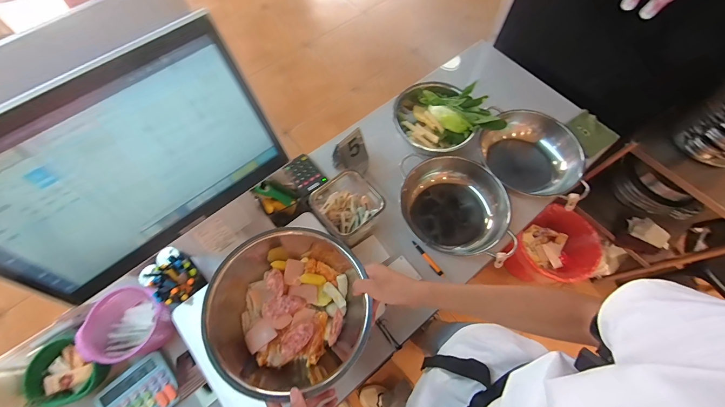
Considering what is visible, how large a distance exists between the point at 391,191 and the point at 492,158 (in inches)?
13.86

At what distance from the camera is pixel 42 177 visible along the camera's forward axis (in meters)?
0.336

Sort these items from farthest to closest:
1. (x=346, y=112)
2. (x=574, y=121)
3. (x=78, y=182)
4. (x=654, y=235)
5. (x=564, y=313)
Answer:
(x=346, y=112), (x=654, y=235), (x=574, y=121), (x=564, y=313), (x=78, y=182)

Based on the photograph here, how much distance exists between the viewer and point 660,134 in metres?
1.003

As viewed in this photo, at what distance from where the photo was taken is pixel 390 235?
88.5cm

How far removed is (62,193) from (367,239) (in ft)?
2.122

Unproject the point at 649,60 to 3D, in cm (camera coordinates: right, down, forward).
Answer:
(83.2, -41.5, 88.6)

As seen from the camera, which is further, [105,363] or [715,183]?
[715,183]

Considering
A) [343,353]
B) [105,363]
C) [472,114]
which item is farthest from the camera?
[472,114]

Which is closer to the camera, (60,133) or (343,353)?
(60,133)

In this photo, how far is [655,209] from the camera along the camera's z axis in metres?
1.236

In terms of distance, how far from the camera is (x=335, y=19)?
251.6 cm

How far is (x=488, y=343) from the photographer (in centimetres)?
55.8

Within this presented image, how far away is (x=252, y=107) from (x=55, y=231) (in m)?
0.285

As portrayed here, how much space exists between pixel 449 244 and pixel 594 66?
77.4 cm

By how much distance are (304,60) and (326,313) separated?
7.660 ft

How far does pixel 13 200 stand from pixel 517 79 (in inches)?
55.41

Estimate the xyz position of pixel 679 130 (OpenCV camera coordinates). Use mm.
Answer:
(996, -230, 956)

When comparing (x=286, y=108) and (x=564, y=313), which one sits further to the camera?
(x=286, y=108)

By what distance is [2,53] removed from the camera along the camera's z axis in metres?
0.460

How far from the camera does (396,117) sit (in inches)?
37.61

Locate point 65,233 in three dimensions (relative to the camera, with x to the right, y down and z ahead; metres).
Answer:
(-0.371, 0.038, 0.381)

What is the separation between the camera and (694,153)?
92.8 cm
